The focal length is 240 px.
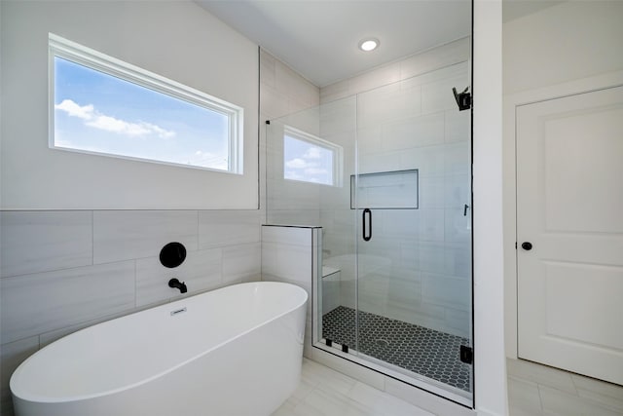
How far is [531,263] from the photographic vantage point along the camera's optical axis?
1.99 meters

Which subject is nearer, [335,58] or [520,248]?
[520,248]

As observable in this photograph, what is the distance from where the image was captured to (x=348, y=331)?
2.12 metres

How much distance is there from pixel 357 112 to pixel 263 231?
1.47 metres

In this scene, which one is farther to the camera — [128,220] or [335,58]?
[335,58]

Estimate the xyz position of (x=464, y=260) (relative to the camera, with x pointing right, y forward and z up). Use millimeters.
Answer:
(1011, 1600, -347)

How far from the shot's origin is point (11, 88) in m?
1.18

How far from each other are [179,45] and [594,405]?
3.76m

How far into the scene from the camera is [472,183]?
1424 millimetres

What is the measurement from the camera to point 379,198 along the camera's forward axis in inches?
90.7

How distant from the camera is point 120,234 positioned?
1506 mm

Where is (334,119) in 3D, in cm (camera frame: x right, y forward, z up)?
(23, 249, 91)

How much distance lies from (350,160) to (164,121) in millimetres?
1640

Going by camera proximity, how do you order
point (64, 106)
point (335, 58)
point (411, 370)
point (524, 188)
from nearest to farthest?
point (64, 106) < point (411, 370) < point (524, 188) < point (335, 58)

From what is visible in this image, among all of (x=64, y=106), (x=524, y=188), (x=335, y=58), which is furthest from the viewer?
(x=335, y=58)

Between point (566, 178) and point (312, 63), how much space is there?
251 centimetres

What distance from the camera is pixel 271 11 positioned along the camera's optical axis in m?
1.95

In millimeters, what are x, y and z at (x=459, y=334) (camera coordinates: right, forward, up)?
(1075, 1757, -916)

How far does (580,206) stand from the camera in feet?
5.98

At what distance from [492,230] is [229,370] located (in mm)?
1558

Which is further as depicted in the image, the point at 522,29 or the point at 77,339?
the point at 522,29

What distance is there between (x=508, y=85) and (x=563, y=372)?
2310 mm

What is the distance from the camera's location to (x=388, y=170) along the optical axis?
2277 millimetres
